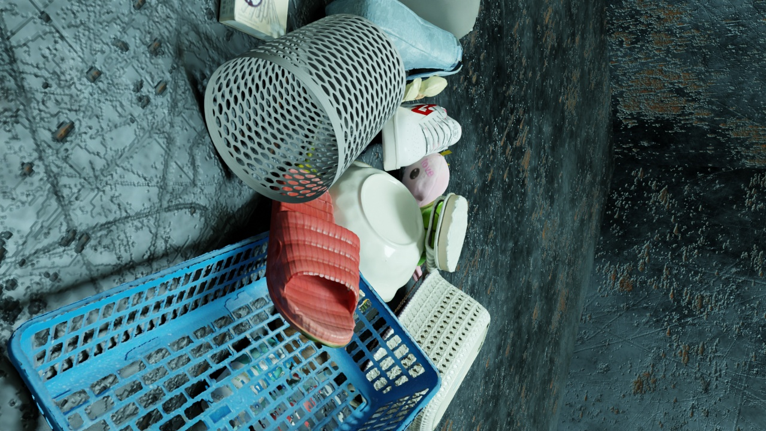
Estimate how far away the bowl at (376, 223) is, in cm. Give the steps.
Edges: (350, 165), (408, 280)
True size across the line of sight ≈ 17.6 cm
Apparent size = √((408 − 350)² + (280 − 165)²) = 129 px
Focal length ≈ 550 px
Depth = focal length × true size ÷ apparent size = 550 × 17.6 ÷ 129 = 75.0 cm
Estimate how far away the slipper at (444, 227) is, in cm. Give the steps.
Edges: (453, 193), (437, 268)
True size across the line of sight ≈ 11.7 cm
Apparent size = √((453 − 437)² + (268 − 193)²) = 77 px
Depth = focal length × true size ÷ apparent size = 550 × 11.7 ÷ 77 = 83.6 cm
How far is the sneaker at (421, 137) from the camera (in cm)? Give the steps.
Edges: (383, 160), (461, 127)
True size across the line of sight ≈ 12.7 cm
Apparent size = √((461 − 383)² + (160 − 127)²) = 85 px
Depth = focal length × true size ÷ apparent size = 550 × 12.7 ÷ 85 = 82.2 cm
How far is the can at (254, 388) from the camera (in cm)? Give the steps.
Edges: (209, 417), (284, 355)
True size across the line of sight ≈ 10.9 cm
Apparent size = √((284 − 209)² + (417 − 355)²) = 97 px
Depth = focal length × true size ÷ apparent size = 550 × 10.9 ÷ 97 = 61.8 cm
